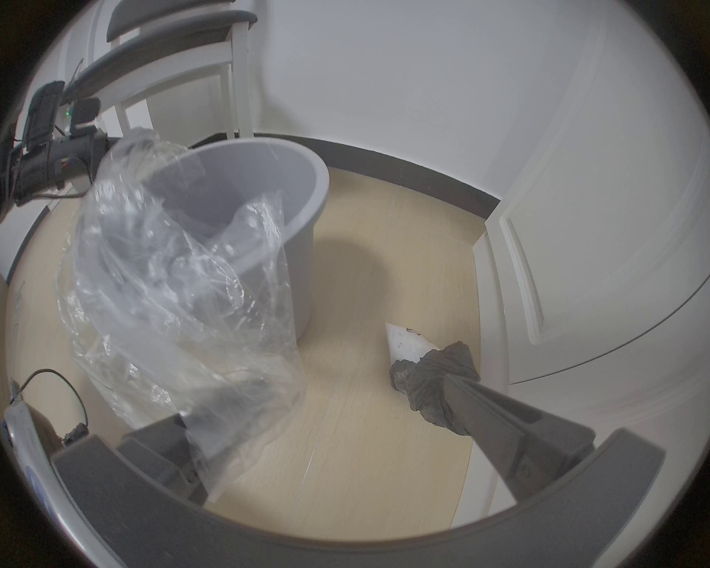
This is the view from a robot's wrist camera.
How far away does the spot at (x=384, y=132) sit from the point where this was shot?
The depth is 49.5 cm.
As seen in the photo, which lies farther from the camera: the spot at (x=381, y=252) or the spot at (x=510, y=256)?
The spot at (x=381, y=252) is farther.
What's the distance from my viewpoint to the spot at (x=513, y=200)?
Approximately 32.0 cm.
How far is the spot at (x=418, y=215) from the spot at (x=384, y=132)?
That's roughly 28.5 cm.
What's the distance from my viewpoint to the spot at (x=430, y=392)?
The spot at (x=430, y=392) sits about 17.8 cm away.
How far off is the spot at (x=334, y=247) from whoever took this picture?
It's 42.0 cm away.
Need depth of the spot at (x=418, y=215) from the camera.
54.4 cm or so.
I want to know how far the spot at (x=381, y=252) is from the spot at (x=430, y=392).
Roughly 31.8 cm.
